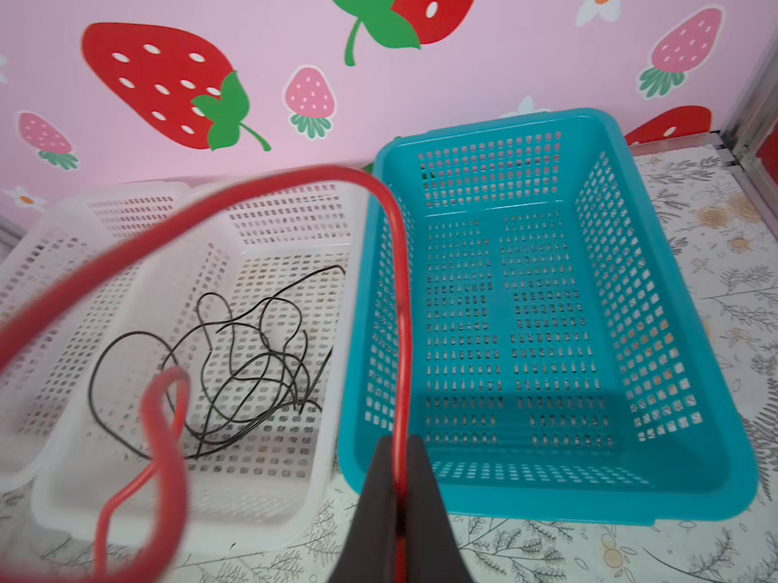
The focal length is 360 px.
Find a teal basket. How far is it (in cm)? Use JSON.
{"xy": [673, 501], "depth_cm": 20.7}
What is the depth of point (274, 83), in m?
0.453
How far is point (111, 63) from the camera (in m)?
0.437
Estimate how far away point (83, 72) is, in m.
0.447
